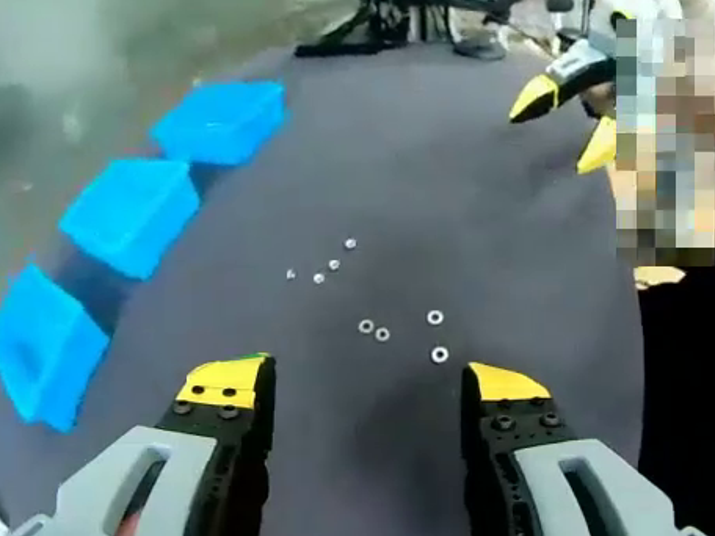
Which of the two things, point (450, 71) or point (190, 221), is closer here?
point (190, 221)

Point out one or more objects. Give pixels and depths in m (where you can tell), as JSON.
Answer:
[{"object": "frosted glass wall", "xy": [96, 0]}, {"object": "black stand", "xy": [381, 21], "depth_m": 0.550}]

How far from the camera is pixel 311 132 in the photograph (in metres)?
0.381

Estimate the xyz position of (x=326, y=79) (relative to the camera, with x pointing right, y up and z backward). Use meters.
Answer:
(-0.054, 0.308, -0.484)

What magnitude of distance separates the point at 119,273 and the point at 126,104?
345 mm

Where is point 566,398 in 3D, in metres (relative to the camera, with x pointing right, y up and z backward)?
(0.129, -0.088, -0.169)

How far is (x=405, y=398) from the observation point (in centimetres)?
19.1

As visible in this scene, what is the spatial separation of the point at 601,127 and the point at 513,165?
0.117 metres

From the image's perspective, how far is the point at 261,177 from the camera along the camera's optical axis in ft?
1.110

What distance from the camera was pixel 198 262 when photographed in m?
0.278

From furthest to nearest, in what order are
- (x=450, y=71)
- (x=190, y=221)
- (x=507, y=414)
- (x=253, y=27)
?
(x=253, y=27), (x=450, y=71), (x=190, y=221), (x=507, y=414)

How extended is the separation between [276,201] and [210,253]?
0.081m

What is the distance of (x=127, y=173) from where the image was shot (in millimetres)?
322

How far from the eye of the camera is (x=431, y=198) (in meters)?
0.287

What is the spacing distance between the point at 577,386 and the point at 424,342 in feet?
0.359

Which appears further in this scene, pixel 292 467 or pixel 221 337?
pixel 221 337

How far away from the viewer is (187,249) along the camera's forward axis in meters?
0.289

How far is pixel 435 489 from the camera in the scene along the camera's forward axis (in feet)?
0.509
